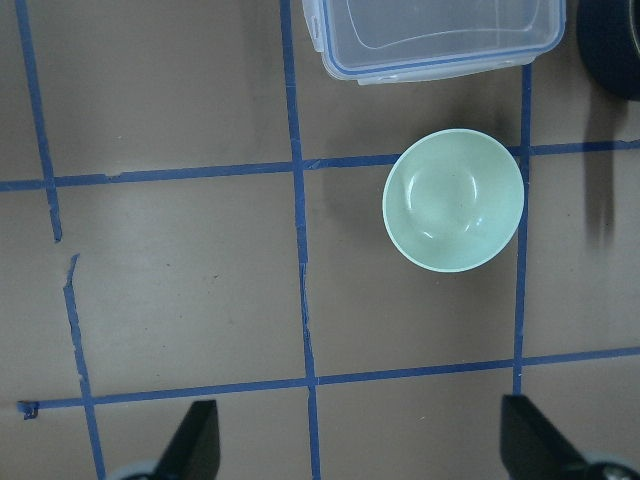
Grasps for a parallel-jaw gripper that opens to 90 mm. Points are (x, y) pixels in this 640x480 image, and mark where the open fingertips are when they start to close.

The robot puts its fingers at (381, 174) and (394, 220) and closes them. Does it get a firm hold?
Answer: No

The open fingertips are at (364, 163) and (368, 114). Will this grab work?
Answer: No

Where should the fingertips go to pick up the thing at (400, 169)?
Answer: [[433, 277], [435, 233]]

